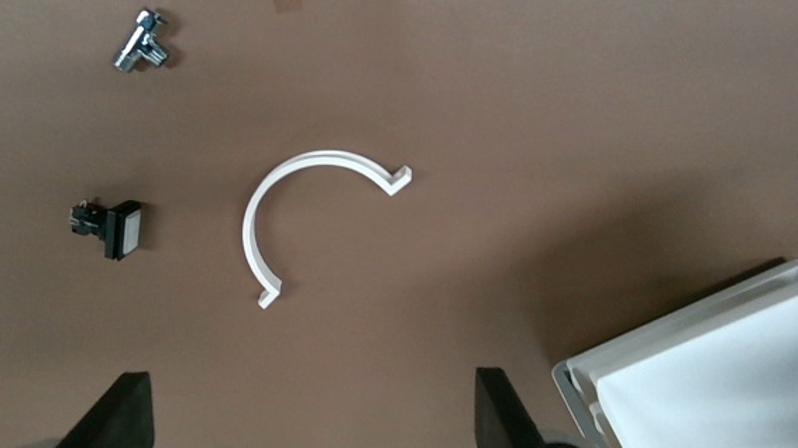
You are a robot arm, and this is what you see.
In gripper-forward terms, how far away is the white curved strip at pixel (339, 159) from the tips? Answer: The approach-axis offset between the TCP and the white curved strip at pixel (339, 159) is 13.4 inches.
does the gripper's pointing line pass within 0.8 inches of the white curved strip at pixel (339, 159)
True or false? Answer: false
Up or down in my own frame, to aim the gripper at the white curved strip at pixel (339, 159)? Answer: To aim directly at the white curved strip at pixel (339, 159), the end effector must shift, in its own frame, up.
